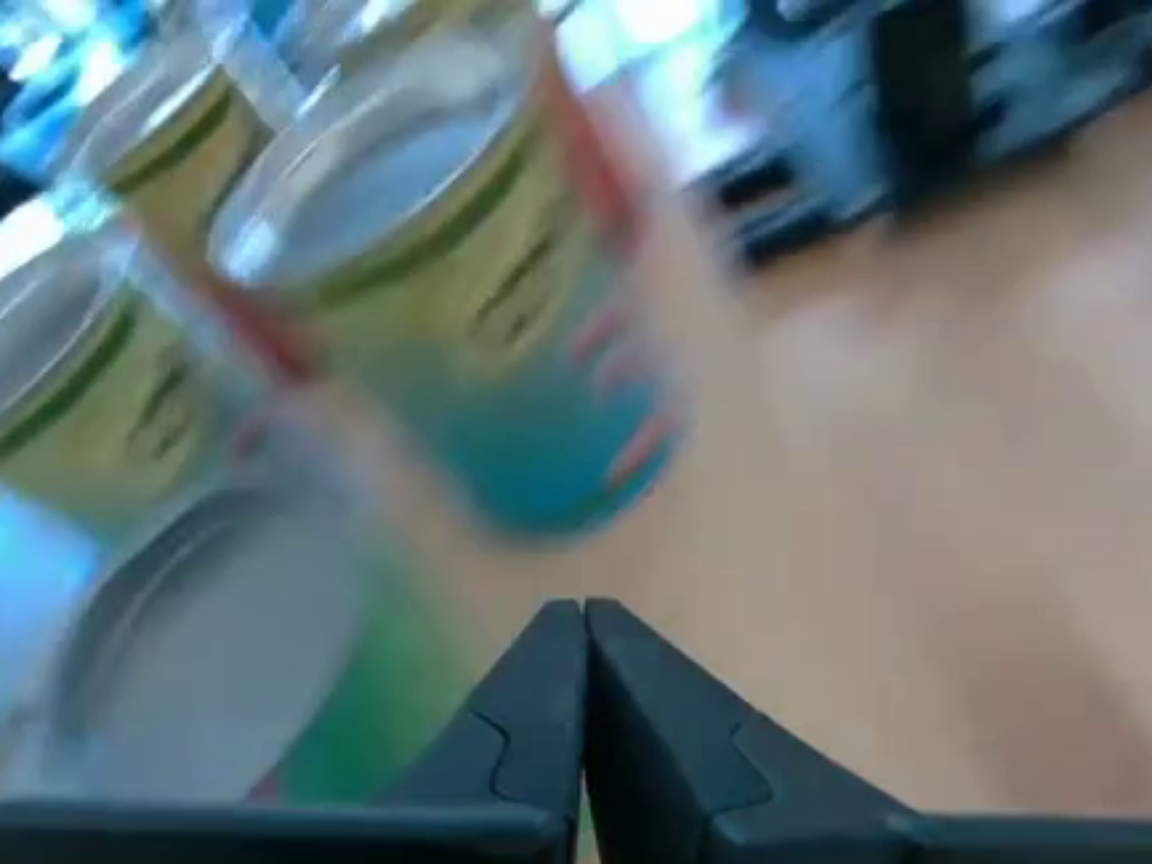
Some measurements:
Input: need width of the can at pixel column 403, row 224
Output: 5.8 cm
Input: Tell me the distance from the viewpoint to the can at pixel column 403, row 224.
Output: 15.2 cm
